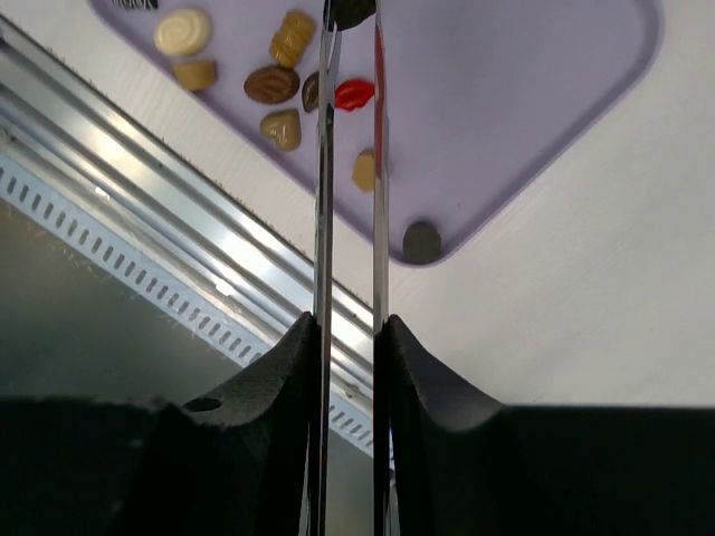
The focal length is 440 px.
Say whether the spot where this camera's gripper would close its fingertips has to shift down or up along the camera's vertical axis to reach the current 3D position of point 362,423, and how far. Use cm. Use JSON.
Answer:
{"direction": "down", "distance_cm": 13.2}

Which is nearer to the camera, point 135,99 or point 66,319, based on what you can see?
point 135,99

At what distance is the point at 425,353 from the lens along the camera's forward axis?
0.107m

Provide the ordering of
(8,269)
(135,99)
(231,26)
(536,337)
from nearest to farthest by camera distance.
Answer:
1. (231,26)
2. (135,99)
3. (536,337)
4. (8,269)

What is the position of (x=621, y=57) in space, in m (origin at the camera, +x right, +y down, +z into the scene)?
(0.158, -0.127, 0.261)

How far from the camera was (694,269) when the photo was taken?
0.317m

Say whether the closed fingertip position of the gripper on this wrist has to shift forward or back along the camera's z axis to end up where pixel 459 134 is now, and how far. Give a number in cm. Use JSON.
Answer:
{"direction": "forward", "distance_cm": 14.2}

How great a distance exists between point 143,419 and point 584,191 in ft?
1.063

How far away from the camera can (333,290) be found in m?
0.360

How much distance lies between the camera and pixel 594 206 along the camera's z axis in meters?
0.305

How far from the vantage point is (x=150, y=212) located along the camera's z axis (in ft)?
1.138

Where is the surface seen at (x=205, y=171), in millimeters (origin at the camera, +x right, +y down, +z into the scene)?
(-116, -72, 327)

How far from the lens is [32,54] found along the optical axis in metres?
0.303

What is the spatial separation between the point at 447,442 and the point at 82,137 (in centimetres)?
37.3

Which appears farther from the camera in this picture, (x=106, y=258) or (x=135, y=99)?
(x=106, y=258)

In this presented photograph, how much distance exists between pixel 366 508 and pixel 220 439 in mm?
494

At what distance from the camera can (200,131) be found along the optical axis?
0.314 meters

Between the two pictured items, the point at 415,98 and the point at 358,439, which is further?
the point at 358,439

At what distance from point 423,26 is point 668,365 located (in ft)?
1.069

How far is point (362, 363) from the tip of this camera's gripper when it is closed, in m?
0.249

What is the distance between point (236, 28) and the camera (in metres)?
0.278

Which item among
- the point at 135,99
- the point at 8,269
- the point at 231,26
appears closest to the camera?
the point at 231,26

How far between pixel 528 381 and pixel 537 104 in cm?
23.0

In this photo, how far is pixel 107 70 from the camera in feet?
0.991

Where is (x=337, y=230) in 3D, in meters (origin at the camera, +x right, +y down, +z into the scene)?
(-0.016, -0.028, 0.336)

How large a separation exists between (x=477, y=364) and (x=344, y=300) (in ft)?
0.420

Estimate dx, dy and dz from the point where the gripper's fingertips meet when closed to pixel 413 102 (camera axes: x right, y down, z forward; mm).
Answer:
(39, -126, 136)
